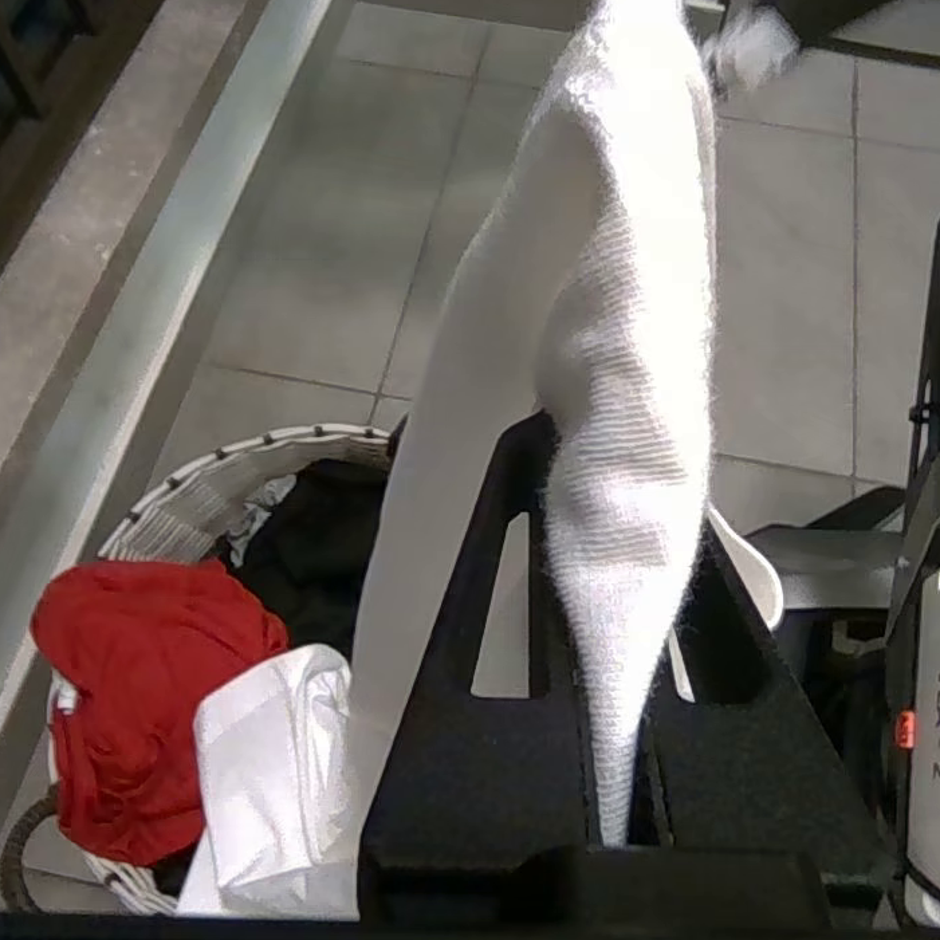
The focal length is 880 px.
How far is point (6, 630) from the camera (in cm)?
80.1
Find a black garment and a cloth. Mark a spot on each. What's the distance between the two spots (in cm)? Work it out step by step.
Black garment: pixel (306, 557), depth ≈ 65.8 cm
Cloth: pixel (152, 630), depth ≈ 60.0 cm
Gap across the image ≈ 10.4 cm
Depth gap = 65.8 - 60.0 = 5.8 cm
Total distance = √(gap across the image² + depth gap²) = √(10.4² + 5.8²) = 11.9 cm
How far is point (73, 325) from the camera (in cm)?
80.0
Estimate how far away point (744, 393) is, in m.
1.14
